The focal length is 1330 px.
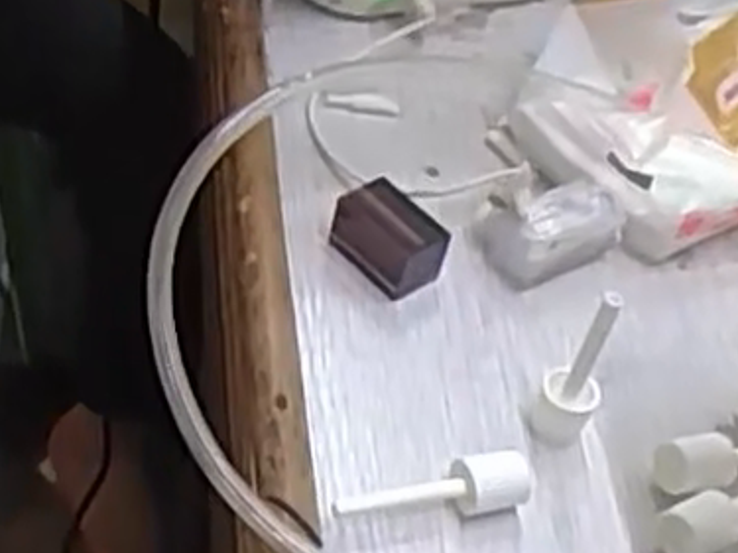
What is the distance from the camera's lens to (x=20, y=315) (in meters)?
1.251

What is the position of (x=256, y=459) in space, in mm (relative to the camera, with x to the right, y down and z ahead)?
(-37, 60, 432)

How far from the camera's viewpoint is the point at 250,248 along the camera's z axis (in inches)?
19.17

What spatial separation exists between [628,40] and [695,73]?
33mm

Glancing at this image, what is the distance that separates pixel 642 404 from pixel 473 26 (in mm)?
217

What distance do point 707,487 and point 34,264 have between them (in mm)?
858

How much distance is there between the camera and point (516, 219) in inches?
19.65

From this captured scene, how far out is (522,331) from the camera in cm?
49.8

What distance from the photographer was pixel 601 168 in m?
0.524

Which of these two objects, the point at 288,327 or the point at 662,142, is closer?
the point at 288,327

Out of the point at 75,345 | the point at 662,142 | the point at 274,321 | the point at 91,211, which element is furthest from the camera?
the point at 75,345

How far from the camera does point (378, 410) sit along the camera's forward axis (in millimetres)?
460

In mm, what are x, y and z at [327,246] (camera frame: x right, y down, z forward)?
(-16, -11, 510)

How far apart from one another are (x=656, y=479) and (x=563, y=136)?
15.2 centimetres

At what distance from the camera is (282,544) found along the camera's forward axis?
15.78 inches

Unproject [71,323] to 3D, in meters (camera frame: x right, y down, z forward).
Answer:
(-0.278, 0.044, 1.228)

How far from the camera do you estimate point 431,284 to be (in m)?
0.496

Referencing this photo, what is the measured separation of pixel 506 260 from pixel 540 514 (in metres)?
0.106

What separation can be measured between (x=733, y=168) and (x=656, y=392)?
4.00 inches

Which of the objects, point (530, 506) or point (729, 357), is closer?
point (530, 506)

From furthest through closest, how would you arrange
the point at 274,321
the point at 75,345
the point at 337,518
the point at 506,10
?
the point at 75,345 → the point at 506,10 → the point at 274,321 → the point at 337,518

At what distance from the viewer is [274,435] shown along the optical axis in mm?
433
